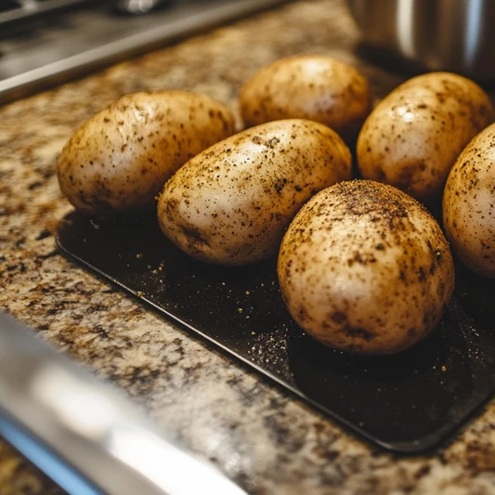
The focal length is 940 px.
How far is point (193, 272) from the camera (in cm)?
46.9
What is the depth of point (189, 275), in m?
0.467
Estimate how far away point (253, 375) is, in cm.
41.3
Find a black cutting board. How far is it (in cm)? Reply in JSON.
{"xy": [326, 372], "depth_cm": 40.8}
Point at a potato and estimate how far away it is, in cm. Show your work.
Location: (249, 190)
Edges: (167, 237), (338, 136)
Size in the image = sqrt((338 - 167)**2 + (237 - 136)**2) = 199 px
Real size ~ 9.6 cm
Depth = focal length * real size / size in the image = 940 * 9.6 / 199 = 45.3 cm
